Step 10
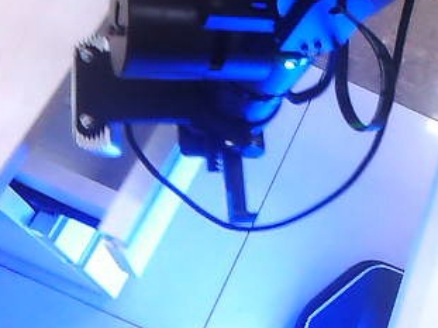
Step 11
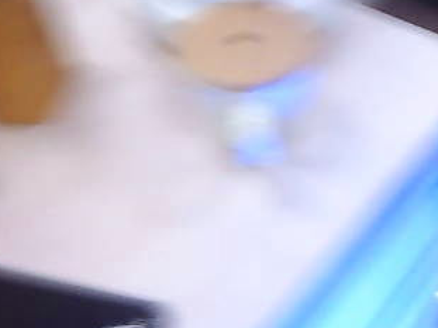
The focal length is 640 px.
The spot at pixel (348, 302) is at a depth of 46 centimetres.
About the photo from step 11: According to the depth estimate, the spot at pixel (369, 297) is 49 centimetres from the camera.
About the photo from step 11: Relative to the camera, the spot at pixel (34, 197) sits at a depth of 48 centimetres.
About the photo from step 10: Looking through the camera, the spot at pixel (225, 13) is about 30 centimetres away.
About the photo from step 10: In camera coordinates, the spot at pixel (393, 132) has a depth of 127 centimetres.
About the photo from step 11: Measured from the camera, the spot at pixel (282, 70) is 42 centimetres away.
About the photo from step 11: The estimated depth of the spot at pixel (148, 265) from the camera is 42 centimetres.
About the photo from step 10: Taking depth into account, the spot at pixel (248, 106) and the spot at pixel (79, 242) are 42 centimetres apart.
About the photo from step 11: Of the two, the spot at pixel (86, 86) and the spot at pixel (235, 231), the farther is the spot at pixel (86, 86).
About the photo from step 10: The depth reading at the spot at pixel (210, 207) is 121 centimetres.
